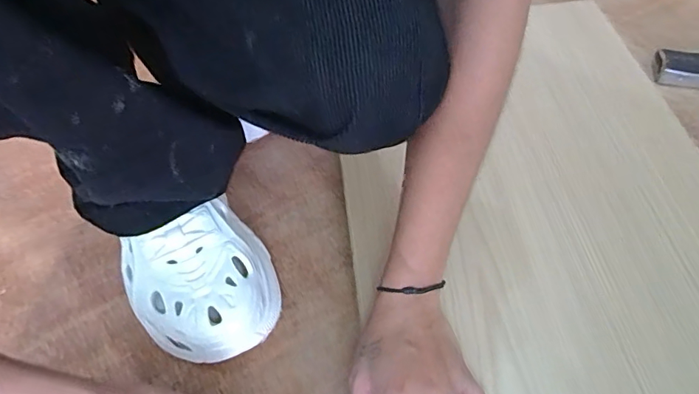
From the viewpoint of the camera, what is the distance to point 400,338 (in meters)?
0.334

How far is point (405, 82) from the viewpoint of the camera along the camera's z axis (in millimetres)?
237

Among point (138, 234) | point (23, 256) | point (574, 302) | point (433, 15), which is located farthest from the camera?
point (23, 256)

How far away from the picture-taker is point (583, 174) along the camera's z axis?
450 millimetres

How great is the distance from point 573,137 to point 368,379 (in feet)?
1.124

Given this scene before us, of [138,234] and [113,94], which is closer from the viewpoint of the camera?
[113,94]

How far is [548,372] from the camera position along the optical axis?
0.343 m

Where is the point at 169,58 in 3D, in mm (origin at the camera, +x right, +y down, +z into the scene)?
(-97, -75, 278)

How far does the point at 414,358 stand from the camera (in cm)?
32.5

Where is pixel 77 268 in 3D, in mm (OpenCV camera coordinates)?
(-253, 70, 474)

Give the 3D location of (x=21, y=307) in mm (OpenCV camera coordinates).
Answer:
(-296, 103, 462)

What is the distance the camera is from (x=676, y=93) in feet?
1.779

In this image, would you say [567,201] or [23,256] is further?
[23,256]

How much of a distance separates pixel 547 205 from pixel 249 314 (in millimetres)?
291

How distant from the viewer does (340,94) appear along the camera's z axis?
230 mm

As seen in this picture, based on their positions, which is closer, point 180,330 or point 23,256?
point 180,330

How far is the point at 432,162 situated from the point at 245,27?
0.129 meters

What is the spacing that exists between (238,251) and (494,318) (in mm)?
226

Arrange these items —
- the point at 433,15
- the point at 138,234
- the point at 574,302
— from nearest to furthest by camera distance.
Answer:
the point at 433,15 → the point at 574,302 → the point at 138,234

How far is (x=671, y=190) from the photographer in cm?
43.1

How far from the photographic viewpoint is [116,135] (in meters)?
0.265

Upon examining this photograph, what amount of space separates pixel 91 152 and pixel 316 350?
232 millimetres

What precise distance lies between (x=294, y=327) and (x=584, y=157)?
0.340m
